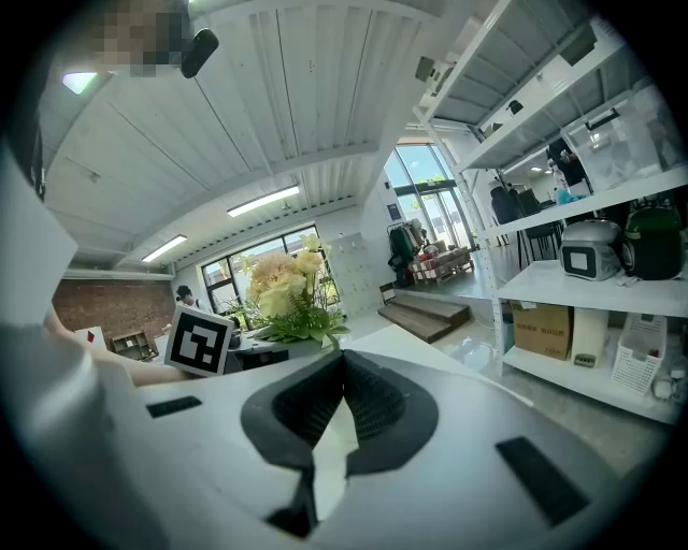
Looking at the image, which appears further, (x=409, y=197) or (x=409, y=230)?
(x=409, y=197)

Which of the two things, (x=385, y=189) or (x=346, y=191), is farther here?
(x=385, y=189)

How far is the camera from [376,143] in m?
2.103

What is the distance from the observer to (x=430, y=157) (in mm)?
4653

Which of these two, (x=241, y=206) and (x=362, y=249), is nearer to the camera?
(x=241, y=206)

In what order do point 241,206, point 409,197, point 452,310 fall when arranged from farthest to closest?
point 409,197
point 241,206
point 452,310

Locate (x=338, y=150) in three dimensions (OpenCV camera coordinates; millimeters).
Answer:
(-86, -1796, 2055)

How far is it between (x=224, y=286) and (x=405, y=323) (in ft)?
14.019

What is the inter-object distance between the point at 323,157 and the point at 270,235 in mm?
2445

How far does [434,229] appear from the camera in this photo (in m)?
4.409

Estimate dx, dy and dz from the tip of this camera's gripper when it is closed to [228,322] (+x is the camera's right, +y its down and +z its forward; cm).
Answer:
(-11.9, 0.2, 4.5)

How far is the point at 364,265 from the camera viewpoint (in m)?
3.462

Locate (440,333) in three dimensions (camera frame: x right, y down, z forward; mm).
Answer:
(1078, 680, 1601)

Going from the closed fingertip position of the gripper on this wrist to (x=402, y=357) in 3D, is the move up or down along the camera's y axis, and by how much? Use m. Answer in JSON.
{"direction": "down", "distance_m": 0.204}

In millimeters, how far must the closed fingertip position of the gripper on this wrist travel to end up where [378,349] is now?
503

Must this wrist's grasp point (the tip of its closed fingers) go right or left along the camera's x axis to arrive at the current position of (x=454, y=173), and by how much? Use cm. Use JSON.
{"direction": "right", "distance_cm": 66.7}

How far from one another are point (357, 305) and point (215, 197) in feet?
10.399

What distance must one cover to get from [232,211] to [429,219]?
485.9 centimetres

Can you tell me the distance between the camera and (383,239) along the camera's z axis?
12.778ft

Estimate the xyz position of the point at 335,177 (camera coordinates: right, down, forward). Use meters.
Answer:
(-0.155, -1.845, 2.875)

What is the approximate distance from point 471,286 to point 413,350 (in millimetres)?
2137

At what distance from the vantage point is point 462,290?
190.3 centimetres

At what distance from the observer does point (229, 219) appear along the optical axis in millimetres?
2841

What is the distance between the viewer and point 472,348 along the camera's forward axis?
123.1 centimetres

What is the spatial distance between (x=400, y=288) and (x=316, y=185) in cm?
275.3

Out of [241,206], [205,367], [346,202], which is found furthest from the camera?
[346,202]

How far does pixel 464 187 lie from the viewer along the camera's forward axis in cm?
75.8
